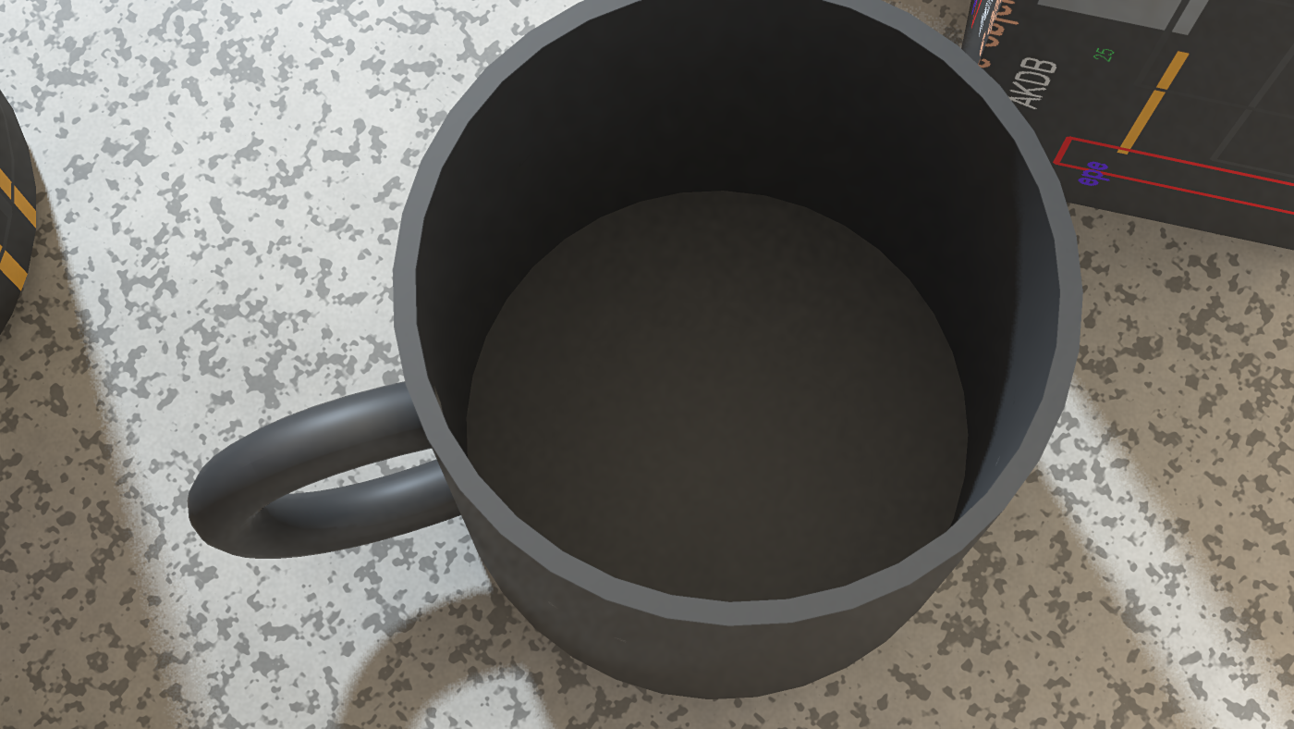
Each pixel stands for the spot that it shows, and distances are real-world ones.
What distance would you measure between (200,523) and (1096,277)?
16.2 cm

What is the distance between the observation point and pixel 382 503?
317 millimetres

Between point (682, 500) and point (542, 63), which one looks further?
point (682, 500)

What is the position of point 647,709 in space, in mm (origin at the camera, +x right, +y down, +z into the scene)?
(0, 57, 333)

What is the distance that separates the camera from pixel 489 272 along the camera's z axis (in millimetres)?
326

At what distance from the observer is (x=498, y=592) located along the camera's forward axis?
338 millimetres

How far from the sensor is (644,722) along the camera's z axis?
33.2 cm

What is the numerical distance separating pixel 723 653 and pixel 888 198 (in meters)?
0.088

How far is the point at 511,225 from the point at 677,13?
54mm

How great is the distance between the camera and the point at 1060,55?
0.995ft

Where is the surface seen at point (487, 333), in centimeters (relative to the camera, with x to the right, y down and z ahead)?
(-2.7, -0.5, 34.6)

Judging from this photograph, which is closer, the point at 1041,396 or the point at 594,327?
the point at 1041,396

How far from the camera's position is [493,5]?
36.7 cm

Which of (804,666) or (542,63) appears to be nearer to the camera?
(542,63)

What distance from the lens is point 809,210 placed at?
0.352m

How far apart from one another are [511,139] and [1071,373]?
0.289 ft

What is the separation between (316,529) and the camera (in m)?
0.311
